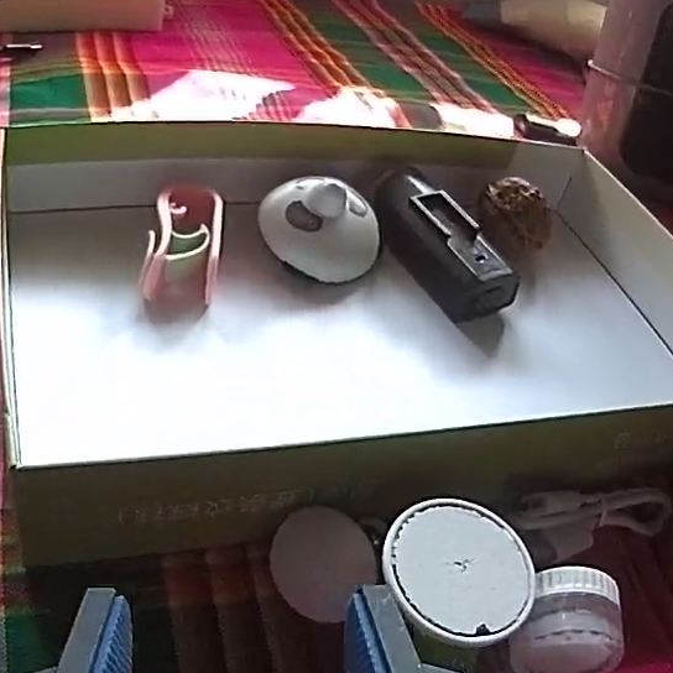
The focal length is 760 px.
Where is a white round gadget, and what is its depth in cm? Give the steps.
Pixel: (319, 227)
Opposite edges: (270, 191), (373, 266)
Apparent span = √((373 - 270)² + (266 - 191)²) = 127 px
True span ≈ 4.3 cm
Depth = focal length × true span / apparent span = 760 × 4.3 / 127 = 25.7 cm
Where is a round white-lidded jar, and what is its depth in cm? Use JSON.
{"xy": [460, 569], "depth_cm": 14.7}
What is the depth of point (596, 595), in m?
0.152
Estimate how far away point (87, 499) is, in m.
0.152
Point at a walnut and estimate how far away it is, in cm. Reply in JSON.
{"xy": [517, 212], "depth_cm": 26.5}
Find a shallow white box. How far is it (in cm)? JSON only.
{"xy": [669, 329], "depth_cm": 25.8}
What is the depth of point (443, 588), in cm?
14.3
